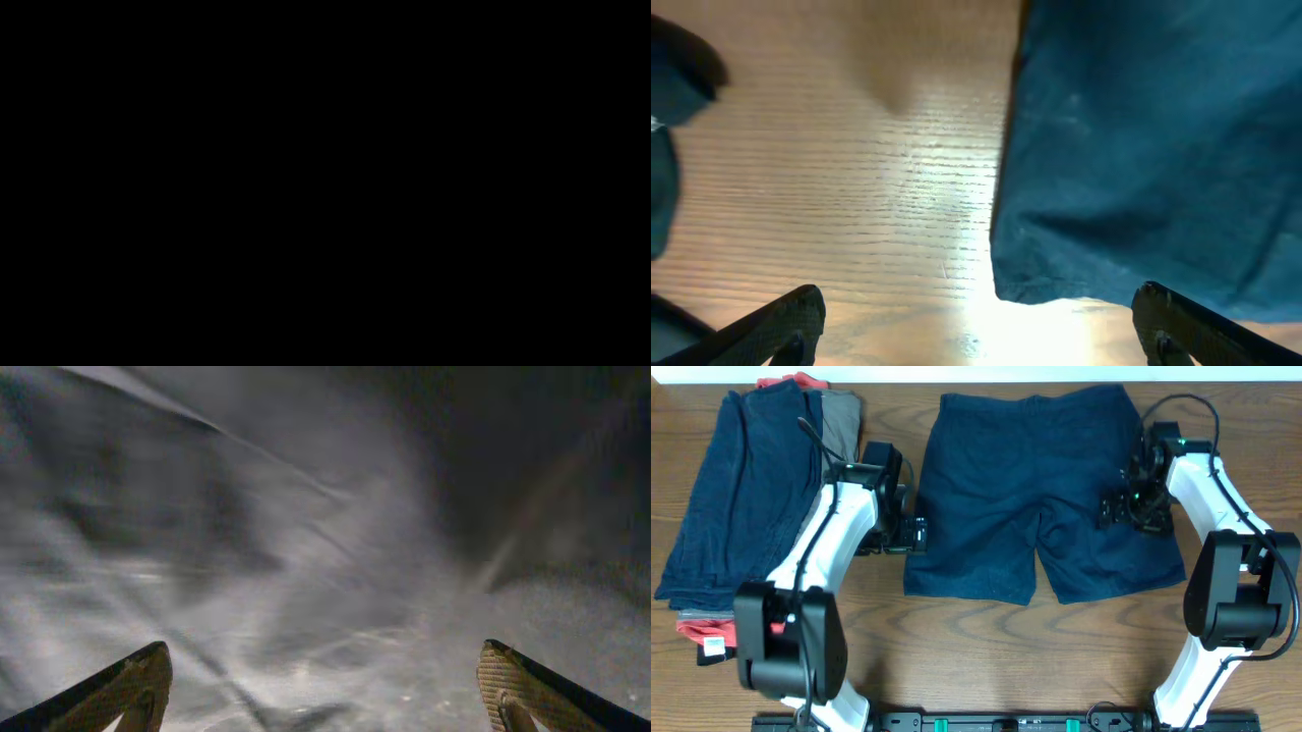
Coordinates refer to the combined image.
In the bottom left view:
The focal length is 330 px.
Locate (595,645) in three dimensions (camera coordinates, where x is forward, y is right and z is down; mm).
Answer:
(124, 104, 37)

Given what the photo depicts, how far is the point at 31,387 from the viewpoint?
4.16 inches

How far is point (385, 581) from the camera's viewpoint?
123 mm

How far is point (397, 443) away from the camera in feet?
0.323

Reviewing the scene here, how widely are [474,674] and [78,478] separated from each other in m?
0.174

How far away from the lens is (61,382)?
0.104 meters

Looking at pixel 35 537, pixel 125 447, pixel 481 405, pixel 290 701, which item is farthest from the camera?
pixel 290 701

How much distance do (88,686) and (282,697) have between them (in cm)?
11.0

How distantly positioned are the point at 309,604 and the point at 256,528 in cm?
3.8

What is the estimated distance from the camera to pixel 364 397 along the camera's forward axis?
0.308 ft

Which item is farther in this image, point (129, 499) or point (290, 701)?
point (290, 701)

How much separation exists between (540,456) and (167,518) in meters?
0.125

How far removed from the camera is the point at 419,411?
9.4cm

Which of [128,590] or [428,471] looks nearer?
[428,471]

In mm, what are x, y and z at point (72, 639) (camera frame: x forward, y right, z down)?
(166, -127, 47)

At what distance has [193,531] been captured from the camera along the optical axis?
124mm

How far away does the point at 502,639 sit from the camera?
0.423ft
